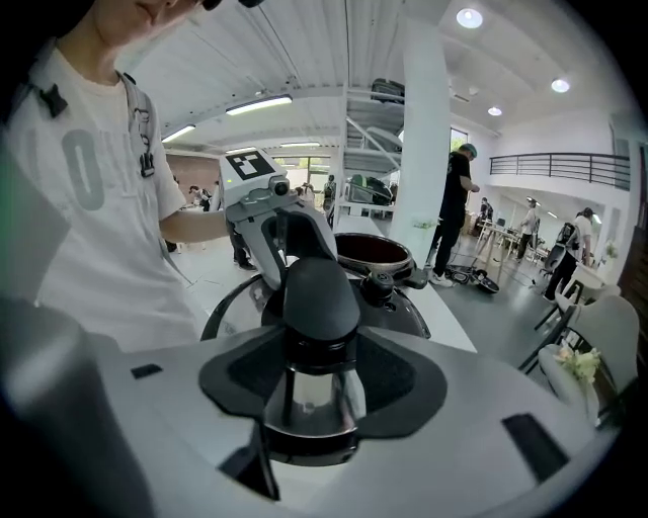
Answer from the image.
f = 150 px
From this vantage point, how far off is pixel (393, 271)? 10.8 inches
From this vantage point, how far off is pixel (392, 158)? 37.4 inches
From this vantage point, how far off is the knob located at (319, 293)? 4.6 inches
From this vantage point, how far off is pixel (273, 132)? 145.7 inches
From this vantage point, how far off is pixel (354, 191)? 45.9 inches
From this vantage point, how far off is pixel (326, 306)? 4.2 inches
